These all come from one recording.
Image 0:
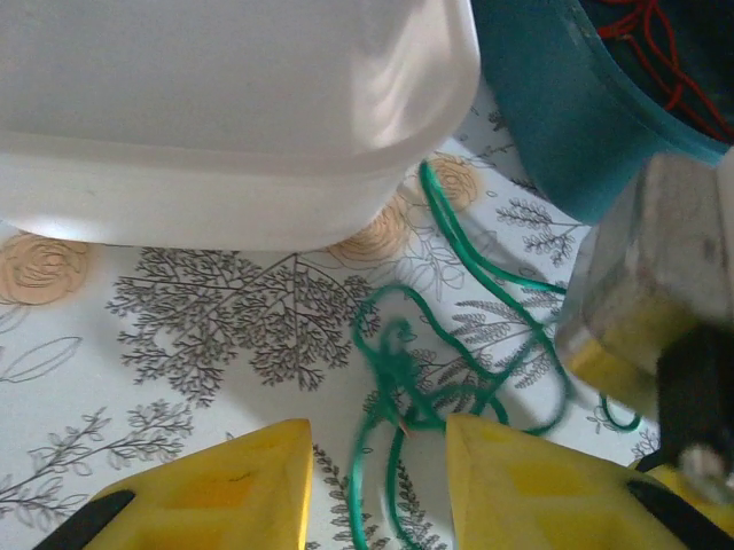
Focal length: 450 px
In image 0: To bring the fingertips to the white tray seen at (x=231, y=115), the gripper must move 2 in to the left, 2 in up and 5 in forward.
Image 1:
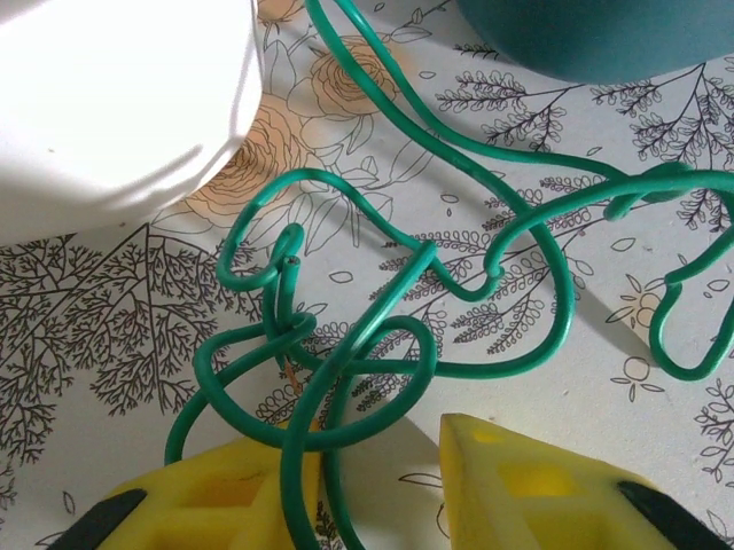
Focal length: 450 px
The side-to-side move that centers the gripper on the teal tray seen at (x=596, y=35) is 2 in to the right.
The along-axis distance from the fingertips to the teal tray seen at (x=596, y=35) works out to 2 in.
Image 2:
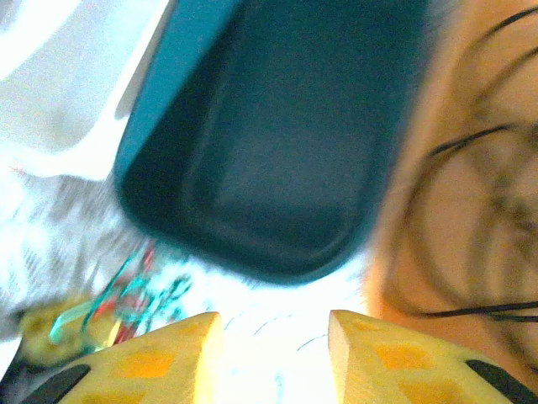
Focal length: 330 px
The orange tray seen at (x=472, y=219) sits 6 in from the gripper's fingertips.
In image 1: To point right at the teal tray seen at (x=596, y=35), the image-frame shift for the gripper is up.
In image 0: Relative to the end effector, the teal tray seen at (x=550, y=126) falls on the right.
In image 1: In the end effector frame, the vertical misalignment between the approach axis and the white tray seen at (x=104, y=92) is 3 in up.
